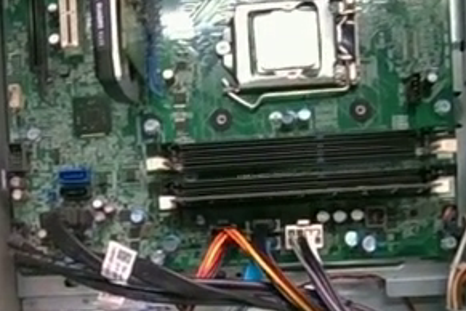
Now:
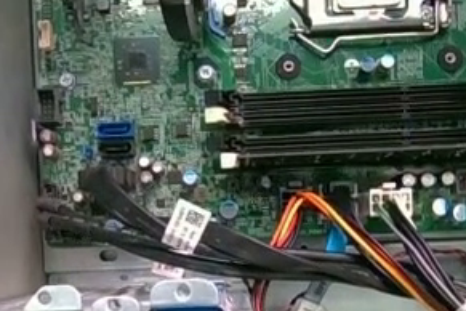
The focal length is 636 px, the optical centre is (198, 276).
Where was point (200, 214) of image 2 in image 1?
[128, 252]
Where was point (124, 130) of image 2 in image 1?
[81, 177]
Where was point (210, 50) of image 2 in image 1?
[154, 107]
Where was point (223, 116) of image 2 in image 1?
[162, 164]
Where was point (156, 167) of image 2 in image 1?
[108, 208]
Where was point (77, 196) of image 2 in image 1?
[42, 233]
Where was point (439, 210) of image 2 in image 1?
[351, 242]
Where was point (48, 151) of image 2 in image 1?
[17, 195]
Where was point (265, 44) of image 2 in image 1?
[201, 100]
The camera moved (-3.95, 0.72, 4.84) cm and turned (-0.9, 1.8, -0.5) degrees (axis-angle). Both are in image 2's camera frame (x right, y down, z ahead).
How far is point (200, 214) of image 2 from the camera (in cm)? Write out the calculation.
In image 1: (128, 252)
Lens distortion: small
Without the rotation = (128, 252) rotated by (0.9, -1.8, 0.5) degrees = (108, 241)
Shift in x = 108 − 200 = -92 px
Pixels from centre = 108 − 198 = -90 px
Depth = (focal length × move right − pixels from centre × move ahead) ÷ shift = (636 × (-3.95) − (-90) × 4.84) ÷ (-92) = (-2512.2 − (-435.6)) ÷ (-92) = -2076.6 ÷ (-92) = 22.6 cm
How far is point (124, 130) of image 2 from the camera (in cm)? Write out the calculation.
In image 1: (81, 177)
Lens distortion: small
Without the rotation = (81, 177) rotated by (0.9, -1.8, 0.5) degrees = (61, 165)
Shift in x = 61 − 124 = -63 px
Pixels from centre = 61 − 198 = -137 px
Depth = (focal length × move right − pixels from centre × move ahead) ÷ shift = (636 × (-3.95) − (-137) × 4.84) ÷ (-63) = (-2512.2 − (-663.08)) ÷ (-63) = -1849.12 ÷ (-63) = 29.4 cm
